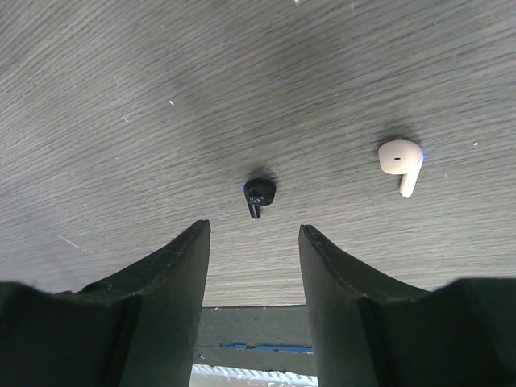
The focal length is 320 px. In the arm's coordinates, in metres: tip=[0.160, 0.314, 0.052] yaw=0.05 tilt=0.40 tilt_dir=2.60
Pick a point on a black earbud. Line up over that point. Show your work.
Black earbud: pixel (259, 189)
Spot straight below the gripper: (272, 194)
Offset right in the picture ≈ -0.007 m
Offset up in the picture ≈ 0.002 m
Picture right, in the arm's axes = (cos(yaw), sin(yaw)) = (cos(0.05), sin(0.05)) = (0.999, 0.050)
Picture up, in the arm's axes = (-sin(yaw), cos(yaw)) = (-0.050, 0.999)
Move = offset right * picture right + offset up * picture up = -0.007 * (0.999, 0.050) + 0.002 * (-0.050, 0.999) = (-0.007, 0.002) m
New position = tip + move = (0.160, 0.314) + (-0.007, 0.002) = (0.153, 0.316) m
Length of the move = sqrt((-0.007)^2 + 0.002^2) = 0.007 m
Lined up already (within 0.02 m)? 0.007 < 0.02, so yes
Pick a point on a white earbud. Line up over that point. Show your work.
White earbud: pixel (400, 155)
Spot straight below the gripper: (272, 194)
Offset right in the picture ≈ 0.056 m
Offset up in the picture ≈ 0.036 m
Picture right, in the arm's axes = (cos(yaw), sin(yaw)) = (cos(0.05), sin(0.05)) = (0.999, 0.050)
Picture up, in the arm's axes = (-sin(yaw), cos(yaw)) = (-0.050, 0.999)
Move = offset right * picture right + offset up * picture up = 0.056 * (0.999, 0.050) + 0.036 * (-0.050, 0.999) = (0.054, 0.039) m
New position = tip + move = (0.160, 0.314) + (0.054, 0.039) = (0.214, 0.353) m
Length of the move = sqrt(0.054^2 + 0.039^2) = 0.067 m
Lined up already (within 0.02 m)? 0.067 >= 0.02, so no
